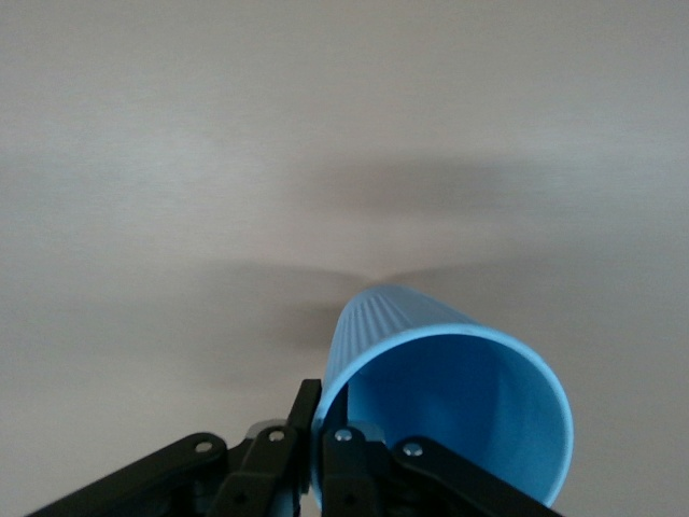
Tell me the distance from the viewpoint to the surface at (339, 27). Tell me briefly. About 22.3 cm.
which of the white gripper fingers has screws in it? The gripper fingers aren't white, they're black, and both have screws.
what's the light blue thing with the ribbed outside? a cup
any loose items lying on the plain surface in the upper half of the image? No, that part of the surface is bare apart from shadows.
